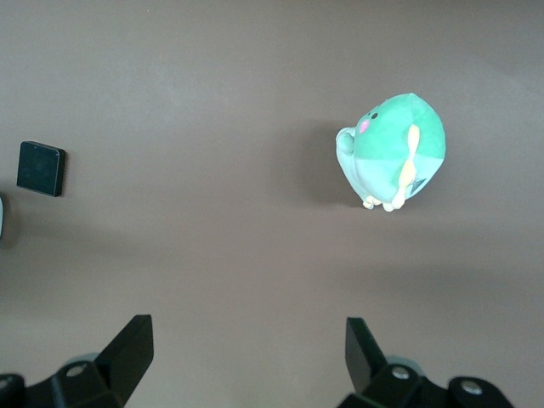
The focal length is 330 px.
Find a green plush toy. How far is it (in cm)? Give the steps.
Pixel: (389, 156)
Edge pixels: (369, 112), (420, 190)
Size in the image = √((420 − 369)² + (190 − 112)²) = 93 px
Physical size ≈ 10.7 cm
Depth = focal length × physical size / size in the image = 330 × 10.7 / 93 = 38.0 cm
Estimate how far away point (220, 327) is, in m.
0.606
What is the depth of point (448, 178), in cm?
53.1
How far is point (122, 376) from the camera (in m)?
0.121
